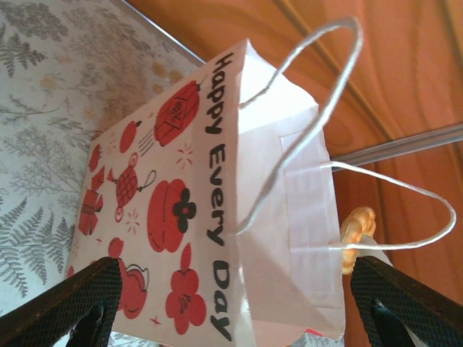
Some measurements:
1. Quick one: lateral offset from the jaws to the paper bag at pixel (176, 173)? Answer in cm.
left 4.4 cm
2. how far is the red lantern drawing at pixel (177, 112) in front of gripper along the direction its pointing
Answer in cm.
15.7 cm
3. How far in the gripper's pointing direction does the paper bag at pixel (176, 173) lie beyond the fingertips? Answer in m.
0.115 m
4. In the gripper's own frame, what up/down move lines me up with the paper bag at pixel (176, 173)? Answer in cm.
down 2.2 cm
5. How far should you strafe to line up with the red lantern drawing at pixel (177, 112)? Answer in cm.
left 4.8 cm
